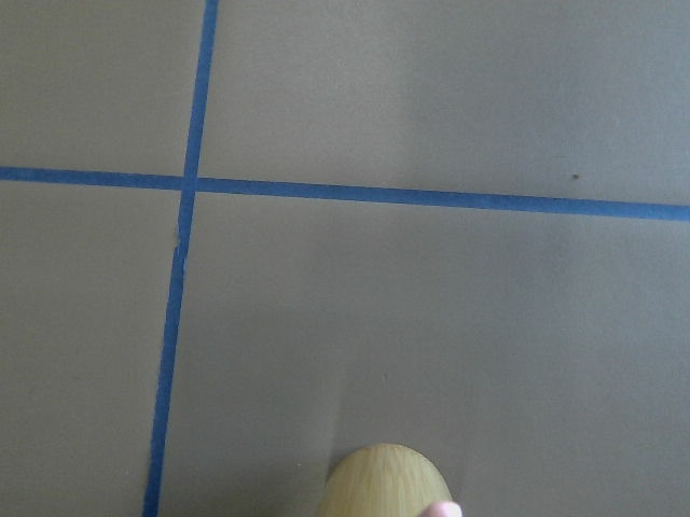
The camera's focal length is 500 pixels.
Prompt: Is the point at (524, 395) at less than 100 mm from the camera? Write 1 for yes and 0 for no.
Response: 0

Prompt: The point at (96, 464) is how far from the camera?
Response: ~330 mm

Prompt: For this image, determine the depth of the point at (460, 83).
Response: ~344 mm

Prompt: Guess how far the point at (147, 489) is from the lens.
Response: ~326 mm

Prompt: What's the depth to the point at (225, 271)?
Response: ~340 mm

